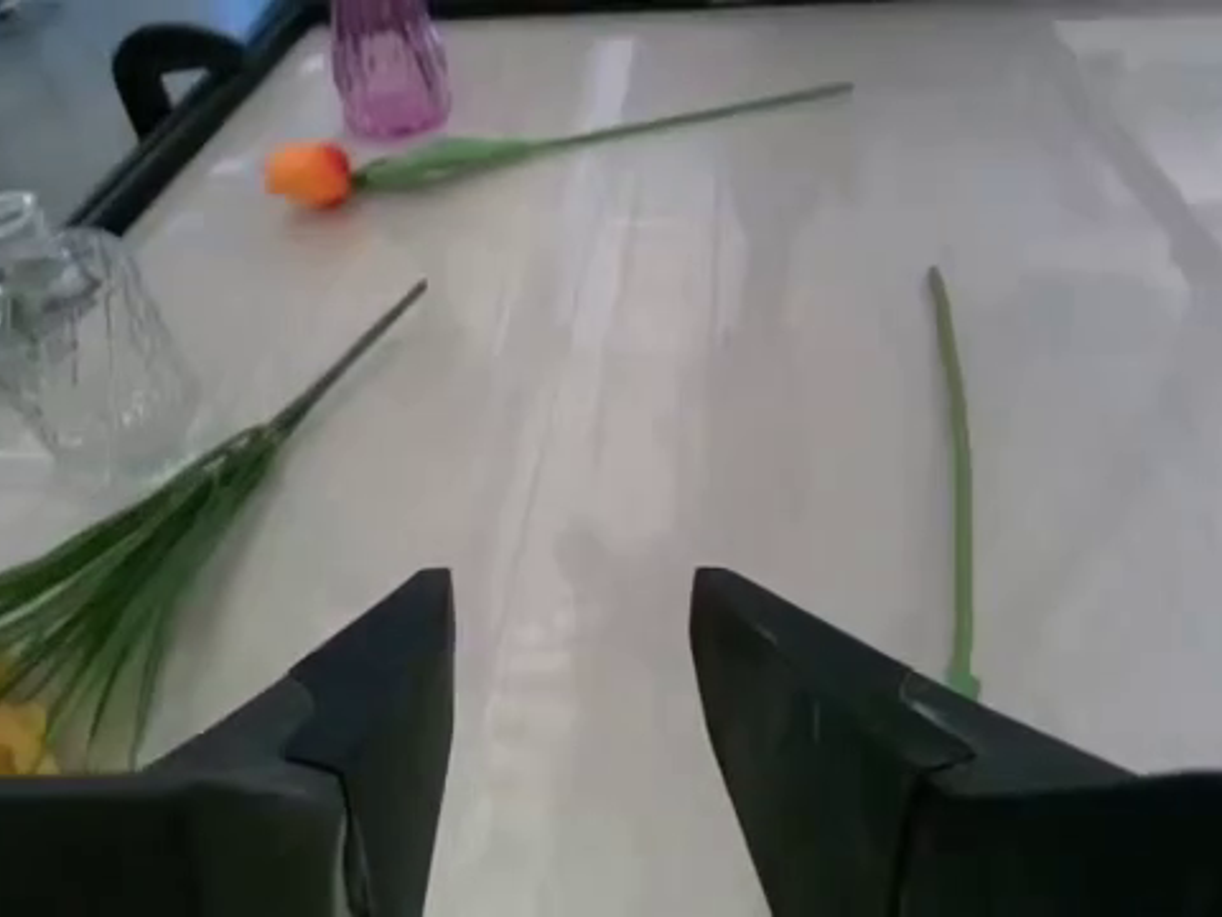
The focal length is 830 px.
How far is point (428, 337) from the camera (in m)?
0.367
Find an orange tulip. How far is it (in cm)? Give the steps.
Position in the image: (311, 174)
Edges: (266, 175), (350, 175)
Apparent size = 350 − 266 = 84 px
Physical size ≈ 4.3 cm
Depth = focal length × physical size ÷ apparent size = 830 × 4.3 ÷ 84 = 42.5 cm
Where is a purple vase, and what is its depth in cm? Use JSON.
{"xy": [388, 59], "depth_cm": 47.1}
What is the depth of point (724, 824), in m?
0.217
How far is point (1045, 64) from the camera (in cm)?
45.6
